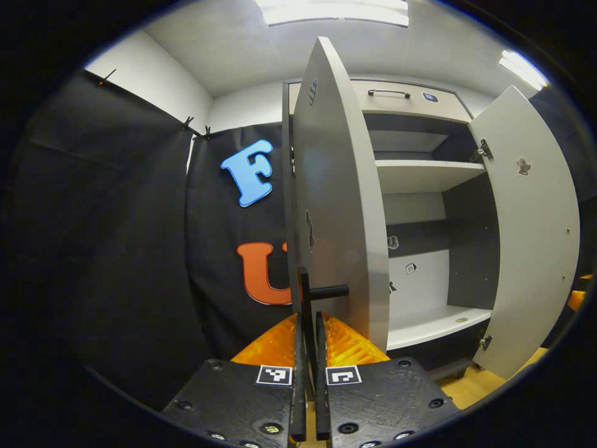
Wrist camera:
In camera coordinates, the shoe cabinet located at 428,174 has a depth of 37.3 cm.
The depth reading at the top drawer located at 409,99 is 33.7 cm.
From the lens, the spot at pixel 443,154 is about 50.5 cm away.
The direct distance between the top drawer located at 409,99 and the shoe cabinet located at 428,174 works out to 22.2 cm.
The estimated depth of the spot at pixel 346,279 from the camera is 14.0 cm.
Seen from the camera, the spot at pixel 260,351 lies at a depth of 8.4 cm.
